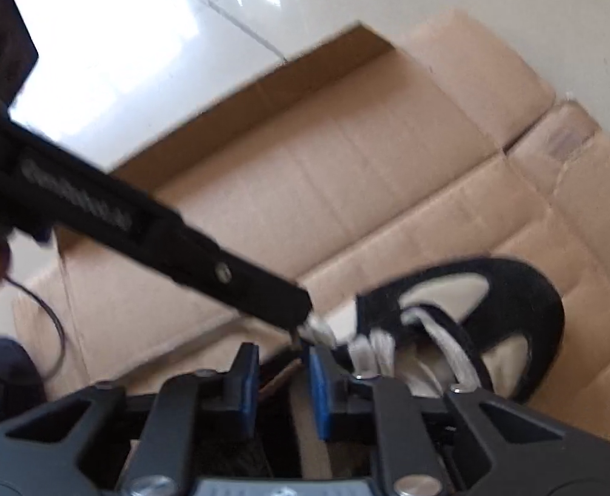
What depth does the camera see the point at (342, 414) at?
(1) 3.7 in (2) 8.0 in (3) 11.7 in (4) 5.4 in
(1)
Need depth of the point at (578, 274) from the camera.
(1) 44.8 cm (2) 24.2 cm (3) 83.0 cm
(2)
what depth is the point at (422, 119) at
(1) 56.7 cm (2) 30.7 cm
(2)
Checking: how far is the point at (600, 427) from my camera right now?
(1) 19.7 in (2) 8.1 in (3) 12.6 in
(2)
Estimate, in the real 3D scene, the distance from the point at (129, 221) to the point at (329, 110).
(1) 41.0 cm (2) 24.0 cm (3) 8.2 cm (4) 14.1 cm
(2)
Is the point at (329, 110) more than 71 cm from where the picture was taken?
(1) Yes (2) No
(2)
